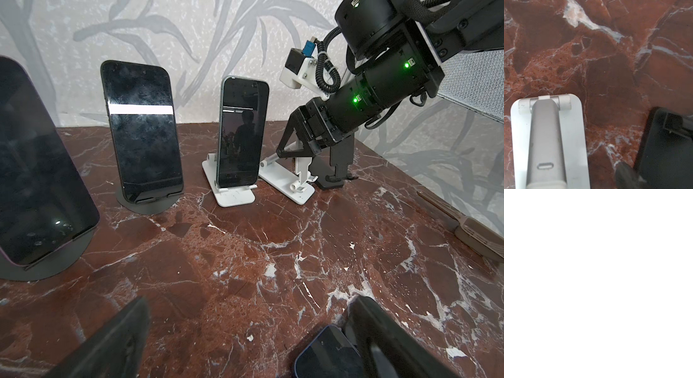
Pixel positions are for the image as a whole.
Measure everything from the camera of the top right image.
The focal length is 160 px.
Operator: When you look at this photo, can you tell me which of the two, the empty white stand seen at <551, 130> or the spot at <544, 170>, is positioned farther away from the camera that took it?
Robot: empty white stand seen at <551, 130>
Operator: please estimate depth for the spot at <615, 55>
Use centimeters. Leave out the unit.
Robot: 17.5
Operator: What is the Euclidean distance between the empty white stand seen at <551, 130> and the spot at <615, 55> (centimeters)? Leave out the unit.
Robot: 10.0
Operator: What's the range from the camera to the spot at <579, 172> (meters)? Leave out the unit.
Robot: 0.159
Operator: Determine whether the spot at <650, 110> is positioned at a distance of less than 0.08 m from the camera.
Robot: nope
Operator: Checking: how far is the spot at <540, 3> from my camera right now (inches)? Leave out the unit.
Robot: 6.0
